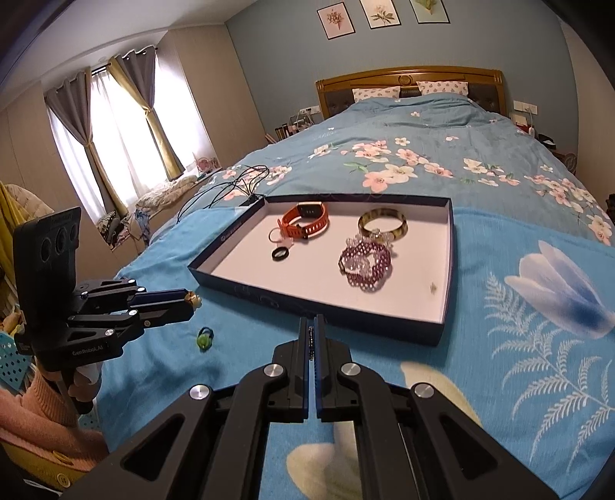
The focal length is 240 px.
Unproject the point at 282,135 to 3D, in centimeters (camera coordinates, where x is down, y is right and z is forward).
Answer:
(-141.2, -28.1, 226.2)

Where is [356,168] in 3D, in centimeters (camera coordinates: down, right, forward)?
(-25.1, 12.2, 56.2)

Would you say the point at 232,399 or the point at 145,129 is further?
the point at 145,129

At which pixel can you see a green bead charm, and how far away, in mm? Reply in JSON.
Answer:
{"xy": [203, 339], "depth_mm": 214}

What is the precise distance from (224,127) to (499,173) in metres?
2.611

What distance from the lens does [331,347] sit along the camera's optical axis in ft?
0.312

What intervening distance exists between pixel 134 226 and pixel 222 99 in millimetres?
1680

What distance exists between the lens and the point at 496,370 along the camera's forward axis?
0.390 feet

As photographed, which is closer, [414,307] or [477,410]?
[477,410]

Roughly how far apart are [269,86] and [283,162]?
2.008 m

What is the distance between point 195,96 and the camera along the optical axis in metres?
1.776

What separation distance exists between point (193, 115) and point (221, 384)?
2720 mm

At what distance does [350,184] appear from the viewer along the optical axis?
0.525m

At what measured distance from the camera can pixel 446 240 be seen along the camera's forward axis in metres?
0.233

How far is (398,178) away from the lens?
1.649 feet

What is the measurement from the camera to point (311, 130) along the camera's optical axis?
1414 millimetres

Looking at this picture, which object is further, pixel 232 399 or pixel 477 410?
pixel 477 410

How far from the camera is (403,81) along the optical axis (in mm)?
1439
